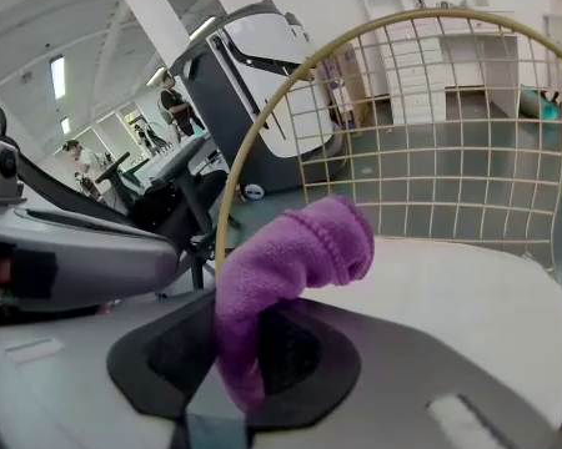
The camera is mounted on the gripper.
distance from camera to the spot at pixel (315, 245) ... 85 mm.
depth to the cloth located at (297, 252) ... 85 mm.
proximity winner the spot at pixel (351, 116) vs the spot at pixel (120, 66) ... The spot at pixel (351, 116).
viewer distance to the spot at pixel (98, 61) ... 1615 mm.
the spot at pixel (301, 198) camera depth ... 1117 mm.
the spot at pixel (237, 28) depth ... 560 mm.
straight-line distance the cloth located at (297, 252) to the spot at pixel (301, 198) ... 1051 mm.
